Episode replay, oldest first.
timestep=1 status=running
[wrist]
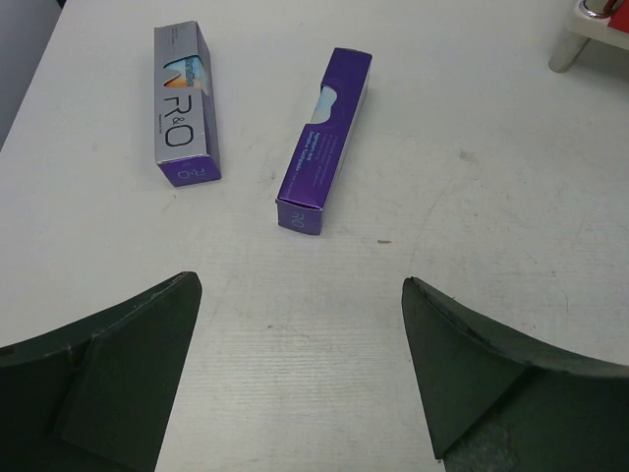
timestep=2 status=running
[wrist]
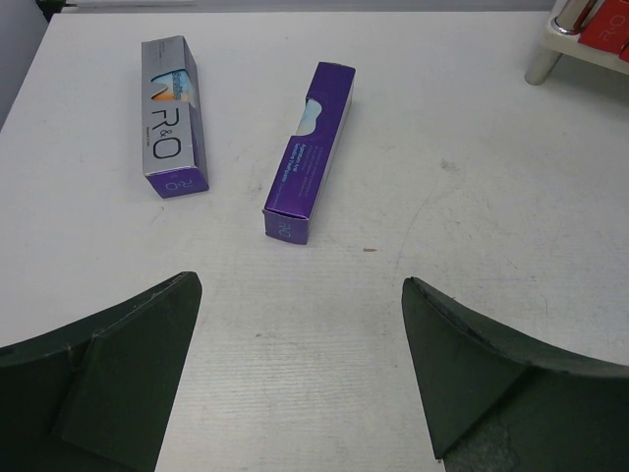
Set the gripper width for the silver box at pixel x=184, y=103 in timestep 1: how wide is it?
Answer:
approx. 0.056 m
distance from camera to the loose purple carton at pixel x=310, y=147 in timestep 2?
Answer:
approx. 0.344 m
